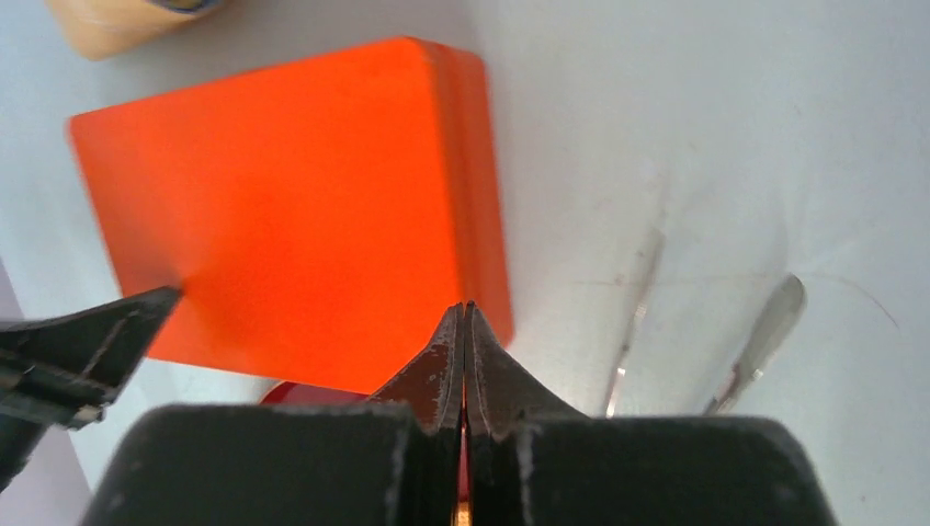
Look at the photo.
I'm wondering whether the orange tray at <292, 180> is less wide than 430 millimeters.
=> Yep.
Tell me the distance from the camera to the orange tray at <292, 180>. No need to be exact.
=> 275 millimeters.
